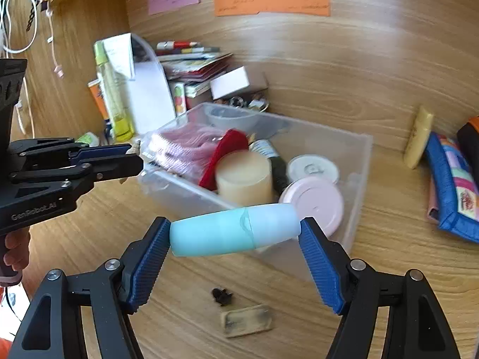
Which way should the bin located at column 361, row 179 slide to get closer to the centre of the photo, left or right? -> Left.
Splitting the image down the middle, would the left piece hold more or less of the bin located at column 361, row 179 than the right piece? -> Less.
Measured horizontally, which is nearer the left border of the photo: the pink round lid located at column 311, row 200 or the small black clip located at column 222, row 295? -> The small black clip.
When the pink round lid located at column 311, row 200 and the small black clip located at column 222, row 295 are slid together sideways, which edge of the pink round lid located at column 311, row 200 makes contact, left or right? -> Left.
